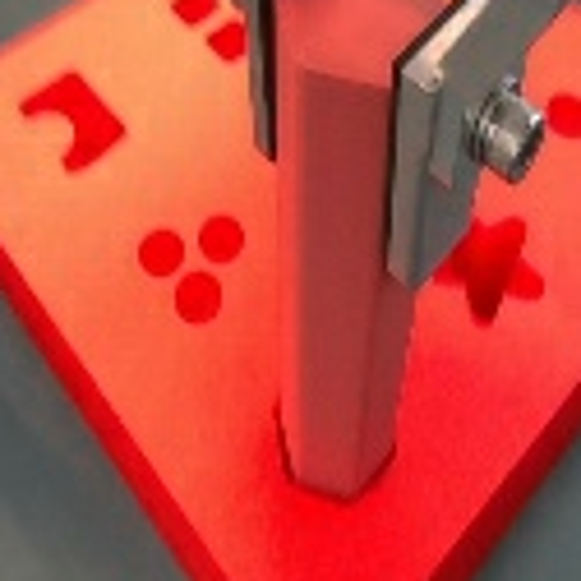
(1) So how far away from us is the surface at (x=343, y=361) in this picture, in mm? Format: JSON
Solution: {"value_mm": 158}
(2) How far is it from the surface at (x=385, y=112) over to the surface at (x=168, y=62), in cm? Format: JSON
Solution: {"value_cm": 18.4}
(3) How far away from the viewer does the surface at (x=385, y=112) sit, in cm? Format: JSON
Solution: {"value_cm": 11.9}
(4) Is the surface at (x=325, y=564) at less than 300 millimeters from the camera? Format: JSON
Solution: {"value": true}
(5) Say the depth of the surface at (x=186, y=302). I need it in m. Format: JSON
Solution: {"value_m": 0.227}
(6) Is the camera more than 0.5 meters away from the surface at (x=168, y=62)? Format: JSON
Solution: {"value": false}
